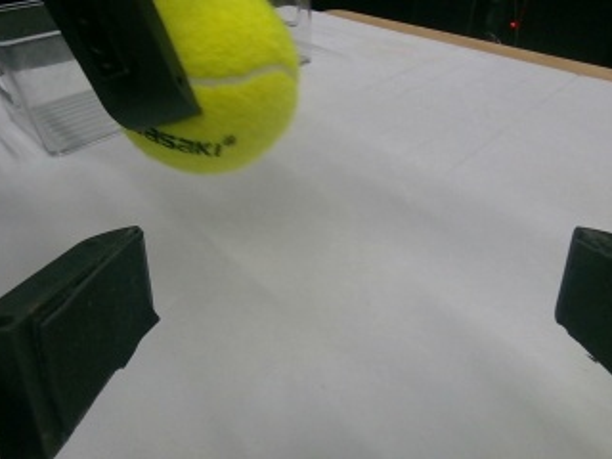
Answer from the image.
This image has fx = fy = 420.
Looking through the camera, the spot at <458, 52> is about 16.2 in away.
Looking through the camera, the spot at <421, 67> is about 15.1 in away.
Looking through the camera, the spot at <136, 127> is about 4.6 in away.
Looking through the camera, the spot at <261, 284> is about 7.4 in away.
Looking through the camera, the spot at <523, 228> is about 8.2 in away.
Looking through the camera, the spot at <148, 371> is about 6.1 in away.
